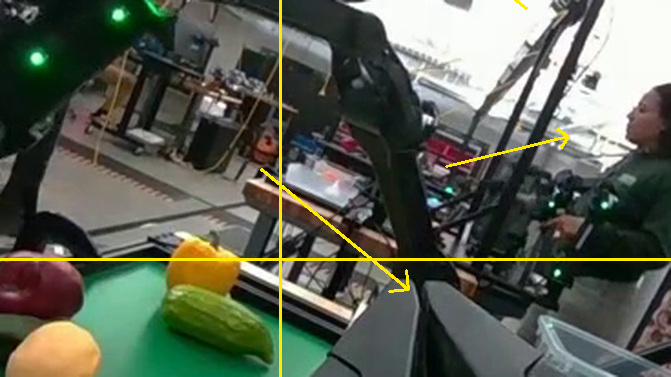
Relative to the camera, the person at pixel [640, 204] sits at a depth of 1.99 metres.
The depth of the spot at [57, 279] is 0.49 metres.
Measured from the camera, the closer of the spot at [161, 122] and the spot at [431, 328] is the spot at [431, 328].
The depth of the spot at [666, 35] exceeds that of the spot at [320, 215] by 2.77 metres.
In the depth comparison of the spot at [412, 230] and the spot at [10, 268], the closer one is the spot at [10, 268].
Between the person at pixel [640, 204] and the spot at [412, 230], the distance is 1.63 metres.
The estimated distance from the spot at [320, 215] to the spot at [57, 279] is 1.33 metres.
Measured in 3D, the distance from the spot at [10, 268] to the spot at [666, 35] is 5.18 metres.
